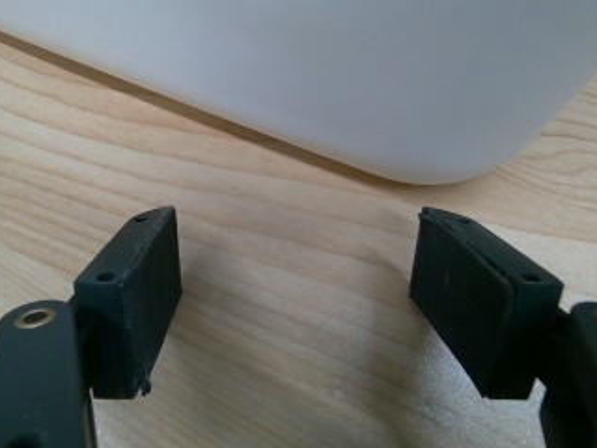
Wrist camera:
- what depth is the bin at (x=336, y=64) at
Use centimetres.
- 8.6 cm.
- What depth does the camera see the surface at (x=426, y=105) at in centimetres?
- 8.8 cm.
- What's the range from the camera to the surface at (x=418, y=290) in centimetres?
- 10.2 cm.
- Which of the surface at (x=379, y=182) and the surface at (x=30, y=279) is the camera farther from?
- The surface at (x=379, y=182).
